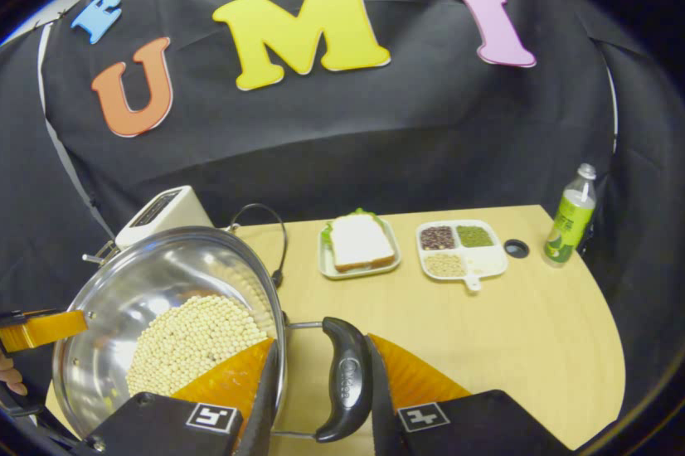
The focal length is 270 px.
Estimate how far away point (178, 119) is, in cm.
57.7
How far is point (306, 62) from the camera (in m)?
0.491
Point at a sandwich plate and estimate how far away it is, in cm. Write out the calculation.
Position in the image: (359, 245)
Opposite edges: (318, 248), (394, 237)
Span in pixels = √((394 - 318)² + (248 - 237)²) = 77 px
Real span ≈ 14.9 cm
Depth = focal length · real span / span in pixels = 270 · 14.9 / 77 = 52.2 cm
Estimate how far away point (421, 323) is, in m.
0.354
